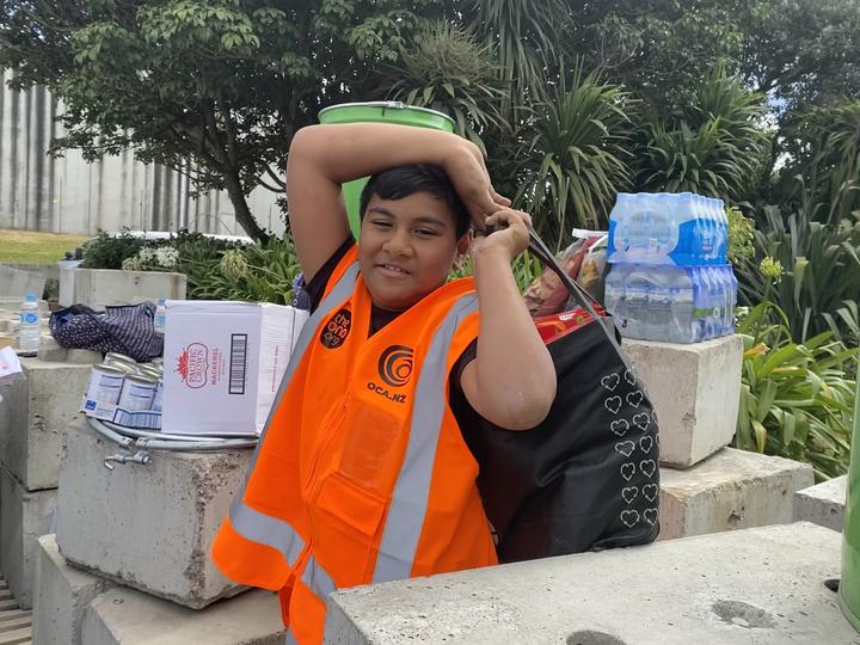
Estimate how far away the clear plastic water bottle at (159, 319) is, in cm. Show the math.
Edge pixels: (160, 299), (159, 333)
True span ≈ 13.9 cm
Span in pixels = √((160 − 159)² + (333 − 299)²) = 34 px
Focal length ≈ 720 px
Depth = focal length × true span ÷ span in pixels = 720 × 13.9 ÷ 34 = 294.4 cm
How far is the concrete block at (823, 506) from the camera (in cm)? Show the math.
Edge pixels: (840, 475), (840, 532)
True span ≈ 17.1 cm
Span in pixels = 532 − 475 = 57 px
Depth = focal length × true span ÷ span in pixels = 720 × 17.1 ÷ 57 = 216.0 cm
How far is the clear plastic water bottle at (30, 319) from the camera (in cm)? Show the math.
Edge pixels: (32, 292), (27, 353)
True span ≈ 33.5 cm
Span in pixels = √((32 − 27)² + (353 − 292)²) = 61 px
Depth = focal length × true span ÷ span in pixels = 720 × 33.5 ÷ 61 = 395.4 cm
